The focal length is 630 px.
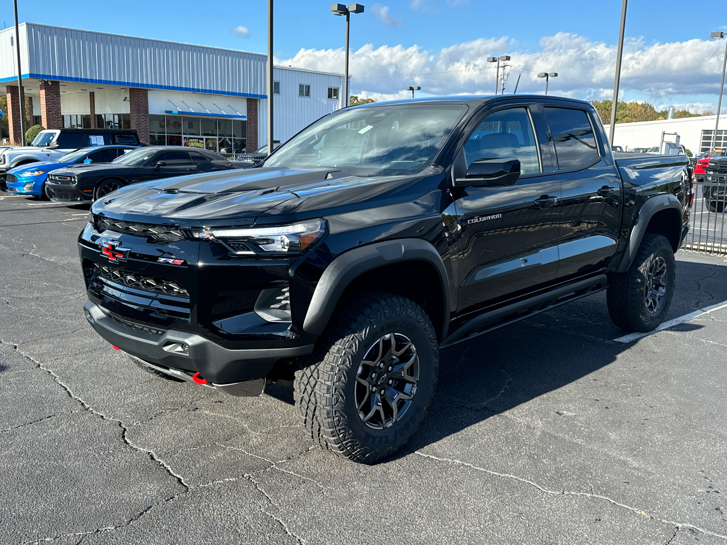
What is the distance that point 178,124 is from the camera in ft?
119

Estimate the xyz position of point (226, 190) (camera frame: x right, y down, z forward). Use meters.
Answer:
(-0.74, -0.45, 3.40)

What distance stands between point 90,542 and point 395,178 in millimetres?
2287

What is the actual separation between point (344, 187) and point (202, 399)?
1.79 metres

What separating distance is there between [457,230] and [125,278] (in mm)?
1831

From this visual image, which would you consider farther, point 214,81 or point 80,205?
point 214,81

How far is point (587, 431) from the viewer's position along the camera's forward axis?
147 inches

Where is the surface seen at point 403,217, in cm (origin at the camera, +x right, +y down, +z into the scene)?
(21, -29, 333)

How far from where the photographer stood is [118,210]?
10.8 ft

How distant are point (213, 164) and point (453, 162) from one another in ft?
39.4

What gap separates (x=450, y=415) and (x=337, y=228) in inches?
61.5

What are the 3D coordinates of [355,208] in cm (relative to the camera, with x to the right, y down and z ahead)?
(-4, -33, 317)

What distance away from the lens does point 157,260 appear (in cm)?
297

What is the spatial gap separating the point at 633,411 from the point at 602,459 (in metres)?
0.78

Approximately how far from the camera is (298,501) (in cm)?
294

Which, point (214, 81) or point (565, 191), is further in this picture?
point (214, 81)

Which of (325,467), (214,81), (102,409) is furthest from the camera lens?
(214,81)

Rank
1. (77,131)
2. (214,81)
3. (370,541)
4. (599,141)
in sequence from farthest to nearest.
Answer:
(214,81) → (77,131) → (599,141) → (370,541)

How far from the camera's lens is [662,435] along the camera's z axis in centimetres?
370

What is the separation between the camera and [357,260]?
9.96ft

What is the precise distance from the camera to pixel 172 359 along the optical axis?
2.99 meters

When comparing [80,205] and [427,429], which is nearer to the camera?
[427,429]

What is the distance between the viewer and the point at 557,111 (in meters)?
4.75
